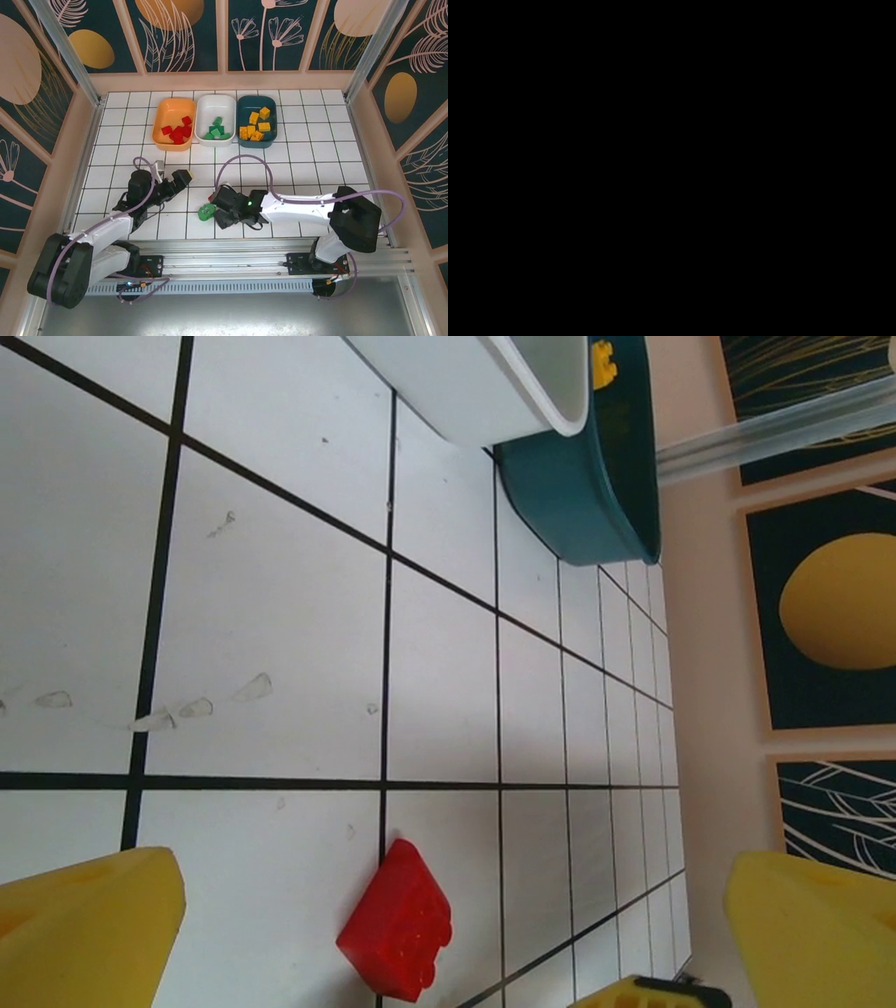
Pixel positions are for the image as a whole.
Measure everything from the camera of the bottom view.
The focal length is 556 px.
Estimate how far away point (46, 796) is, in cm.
12.4
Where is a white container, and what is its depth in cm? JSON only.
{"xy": [477, 384], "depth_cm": 23.7}
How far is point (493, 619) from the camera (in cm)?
32.0
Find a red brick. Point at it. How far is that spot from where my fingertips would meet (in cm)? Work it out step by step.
Where the fingertips would meet: at (453, 876), depth ≈ 9.4 cm
Red brick: at (395, 921), depth ≈ 19.3 cm
Forward = object depth - fingertip depth = 19.3 - 9.4 = 9.9 cm
Right of the fingertips ≈ -1.9 cm
Down from the fingertips ≈ 5.2 cm
Total distance = sqrt(forward^2 + right^2 + down^2) = sqrt(9.9^2 + (-1.9)^2 + 5.2^2) = 11.3 cm
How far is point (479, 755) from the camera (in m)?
0.289
